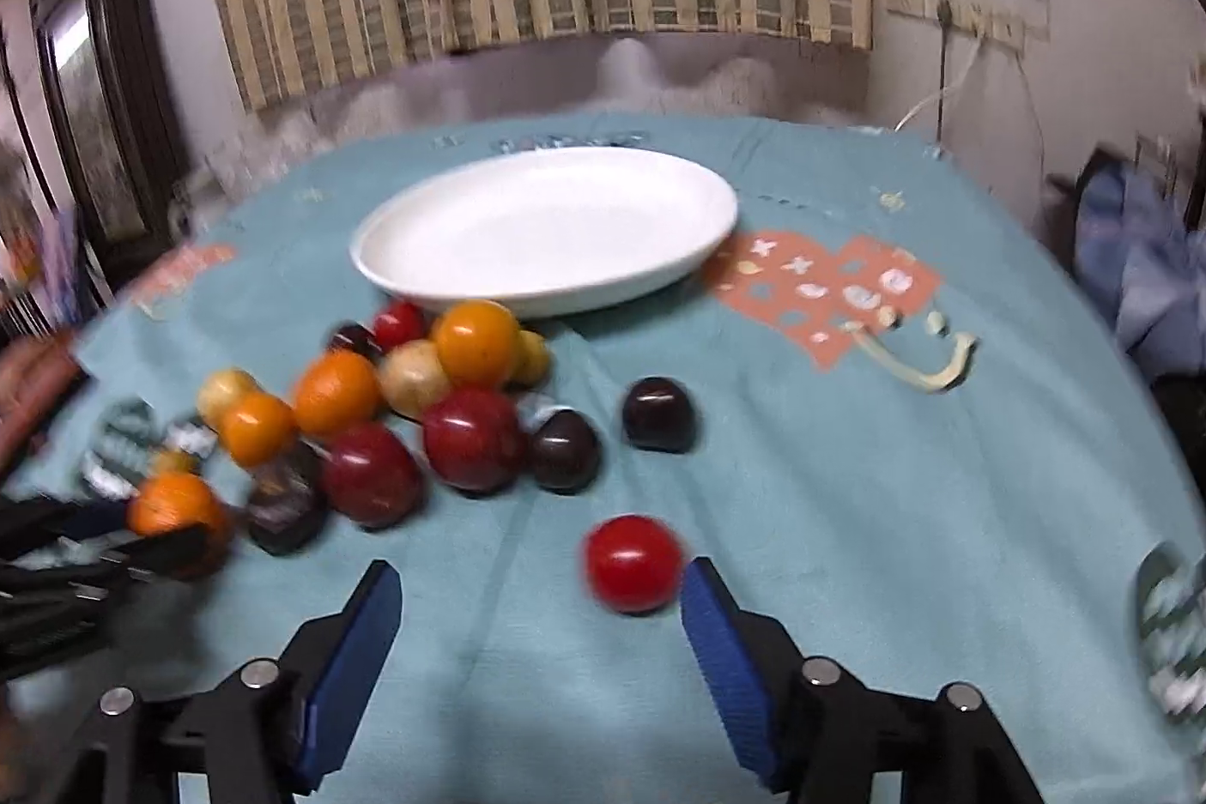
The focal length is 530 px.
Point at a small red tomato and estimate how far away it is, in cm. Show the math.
Location: (633, 565)
Opposite edges: (634, 515), (634, 615)
Span in pixels = 615 − 515 = 100 px
True span ≈ 3.2 cm
Depth = focal length × true span / span in pixels = 530 × 3.2 / 100 = 17.0 cm
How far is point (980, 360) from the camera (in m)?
0.20
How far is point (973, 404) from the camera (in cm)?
18.9
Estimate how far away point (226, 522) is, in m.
0.21
